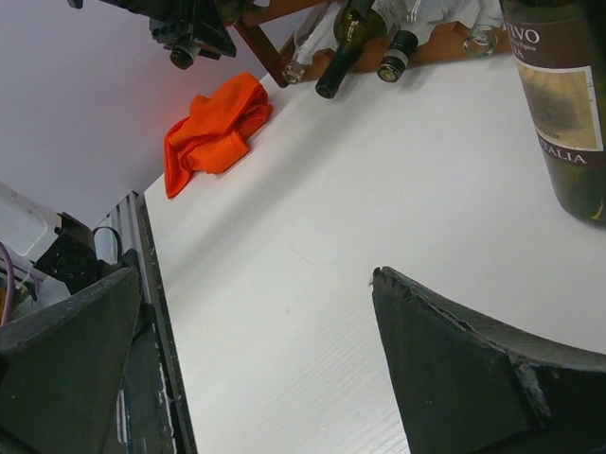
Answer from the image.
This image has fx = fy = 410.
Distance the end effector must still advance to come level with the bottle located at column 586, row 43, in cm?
9.8 cm.
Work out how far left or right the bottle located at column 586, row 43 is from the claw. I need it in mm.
Right by 148 mm.
